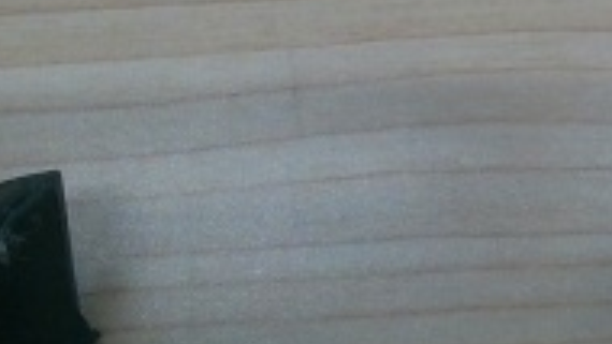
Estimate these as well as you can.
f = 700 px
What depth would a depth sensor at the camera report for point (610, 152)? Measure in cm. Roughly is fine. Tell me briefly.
Approximately 11 cm.
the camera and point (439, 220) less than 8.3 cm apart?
no
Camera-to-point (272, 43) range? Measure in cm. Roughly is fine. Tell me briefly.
Maybe 12 cm.
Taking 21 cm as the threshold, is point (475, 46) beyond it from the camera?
no
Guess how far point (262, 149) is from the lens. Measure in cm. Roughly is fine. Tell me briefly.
Estimated at 11 cm.
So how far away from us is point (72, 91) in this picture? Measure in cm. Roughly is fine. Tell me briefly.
Approximately 12 cm.
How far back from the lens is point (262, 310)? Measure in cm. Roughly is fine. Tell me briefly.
Somewhere near 10 cm.
